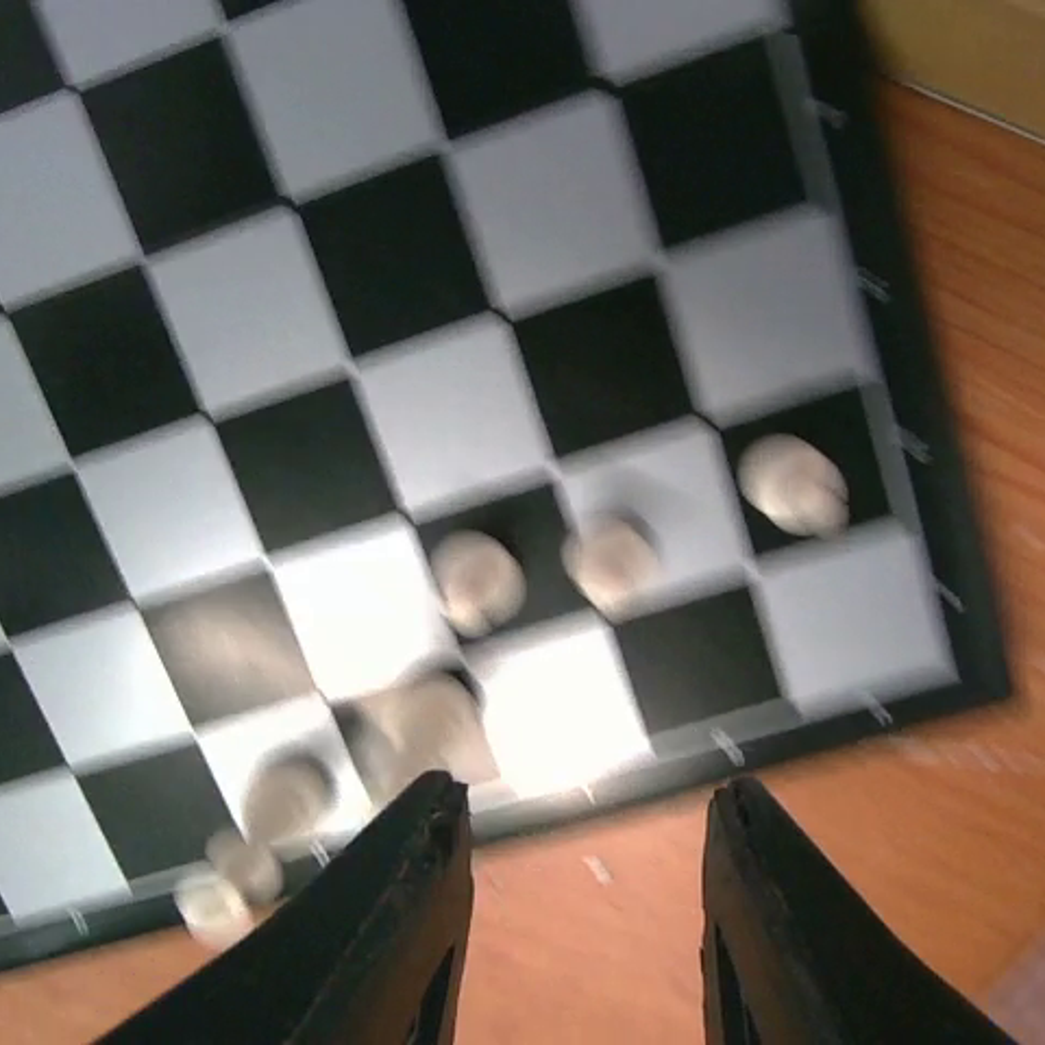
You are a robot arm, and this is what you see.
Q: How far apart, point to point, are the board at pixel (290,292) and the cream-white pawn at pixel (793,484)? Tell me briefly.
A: They're about 10 cm apart.
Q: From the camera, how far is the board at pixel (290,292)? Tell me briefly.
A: It's about 16 cm away.
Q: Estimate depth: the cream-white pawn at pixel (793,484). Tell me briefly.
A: About 16 cm.
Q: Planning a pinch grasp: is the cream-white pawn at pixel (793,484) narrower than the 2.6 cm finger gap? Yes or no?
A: yes
